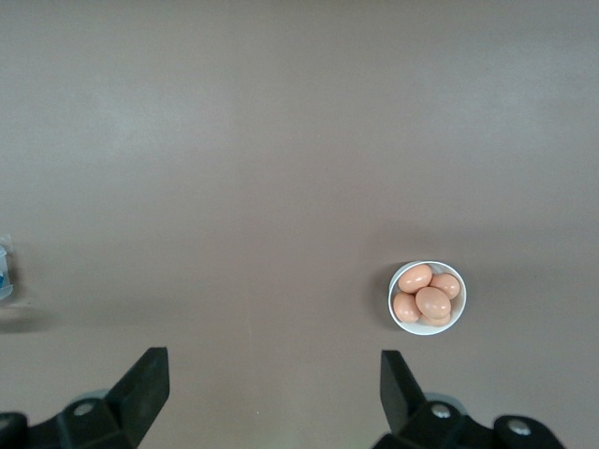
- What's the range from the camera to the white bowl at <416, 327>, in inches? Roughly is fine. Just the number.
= 22
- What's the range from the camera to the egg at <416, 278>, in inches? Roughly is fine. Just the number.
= 21
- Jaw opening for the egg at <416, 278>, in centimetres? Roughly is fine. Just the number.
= 3
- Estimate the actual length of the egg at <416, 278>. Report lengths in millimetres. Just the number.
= 56
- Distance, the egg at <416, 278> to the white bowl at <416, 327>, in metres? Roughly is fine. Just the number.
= 0.08
